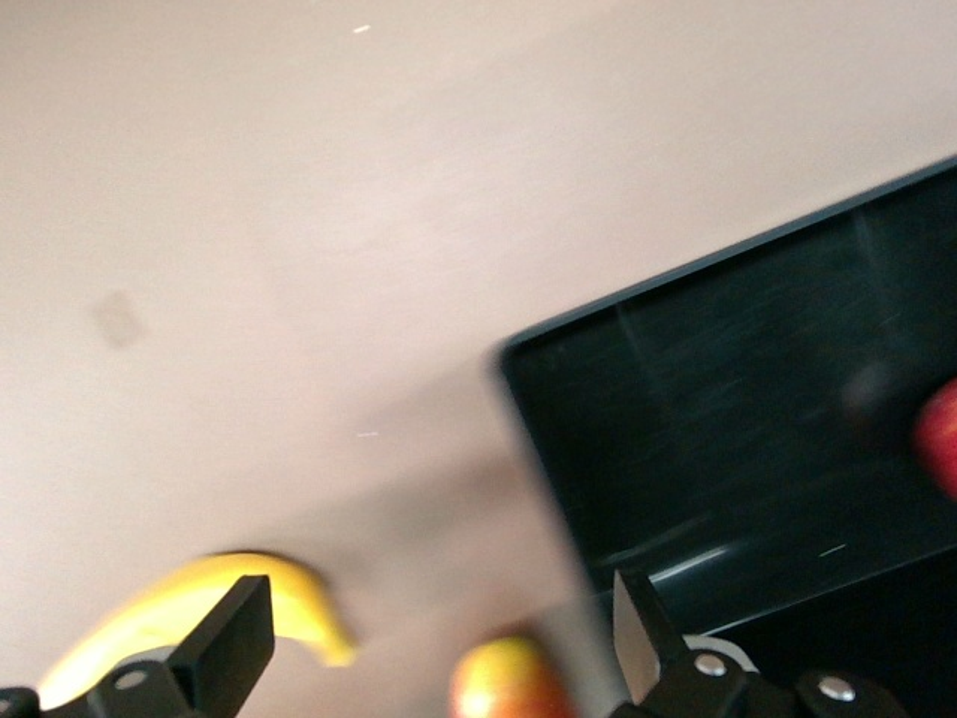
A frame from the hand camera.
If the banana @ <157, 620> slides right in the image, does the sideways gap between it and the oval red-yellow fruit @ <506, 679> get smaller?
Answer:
Yes
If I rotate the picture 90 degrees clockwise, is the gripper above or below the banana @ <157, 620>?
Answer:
Below
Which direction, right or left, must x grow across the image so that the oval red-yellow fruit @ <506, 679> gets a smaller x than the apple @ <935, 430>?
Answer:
Right
